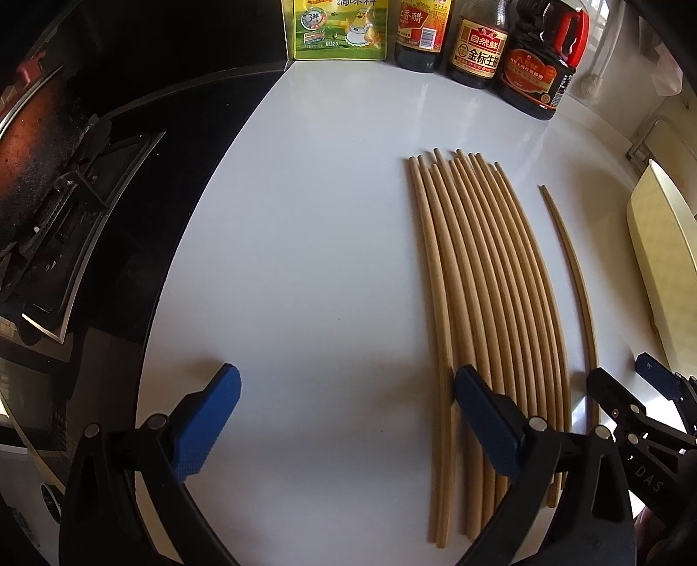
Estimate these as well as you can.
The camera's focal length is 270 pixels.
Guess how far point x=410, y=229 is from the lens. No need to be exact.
15 centimeters
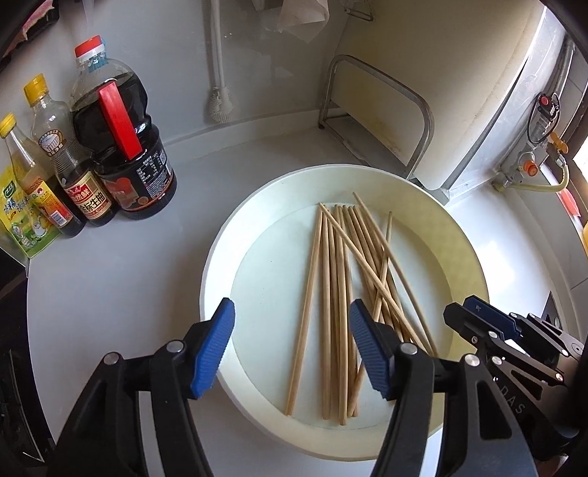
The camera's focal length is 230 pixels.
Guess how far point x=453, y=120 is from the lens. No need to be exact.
19 centimeters
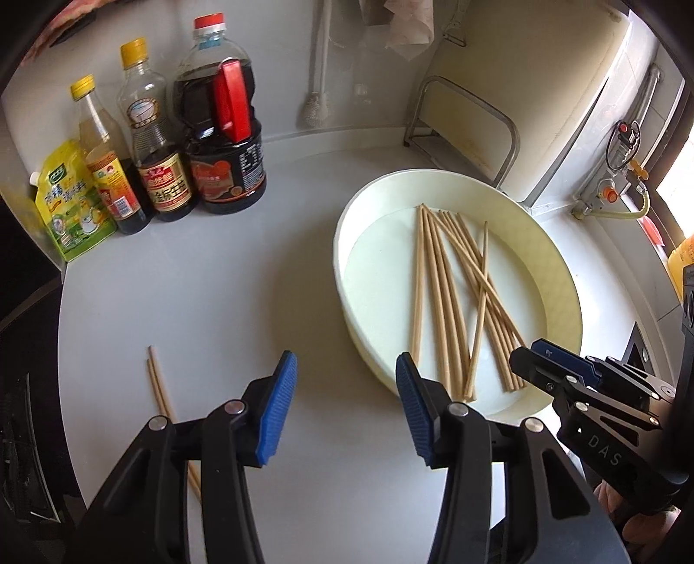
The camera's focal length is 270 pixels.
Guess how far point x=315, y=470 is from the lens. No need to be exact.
19 centimeters
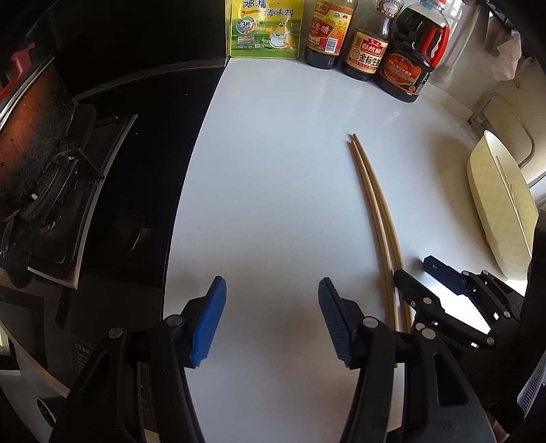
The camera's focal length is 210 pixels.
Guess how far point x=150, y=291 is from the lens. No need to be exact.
14 centimeters
